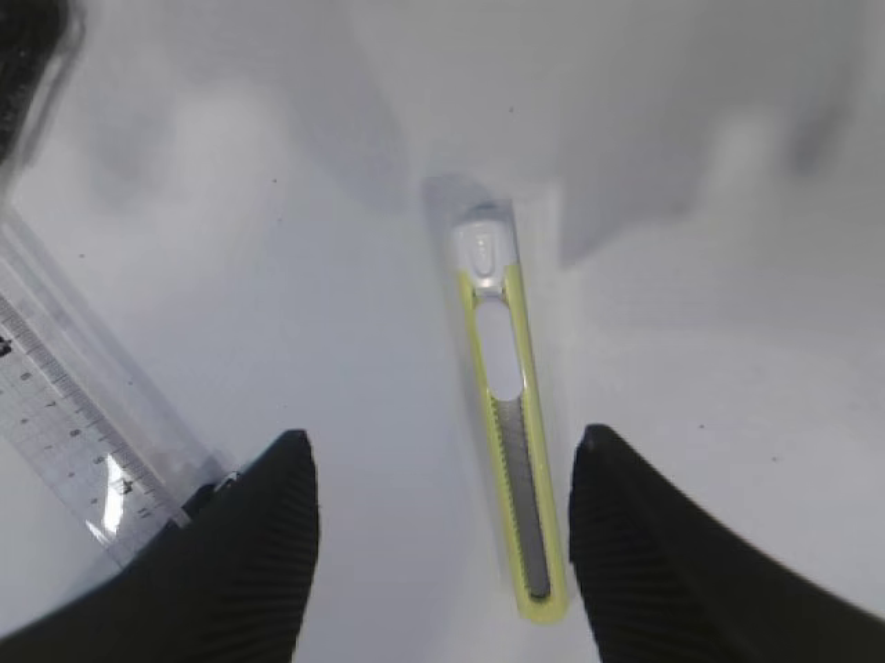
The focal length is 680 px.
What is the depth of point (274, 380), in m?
0.190
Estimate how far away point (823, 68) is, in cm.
14.8
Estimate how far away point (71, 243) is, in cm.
18.0
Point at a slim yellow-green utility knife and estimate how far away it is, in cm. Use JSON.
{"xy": [487, 256], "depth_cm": 16.0}
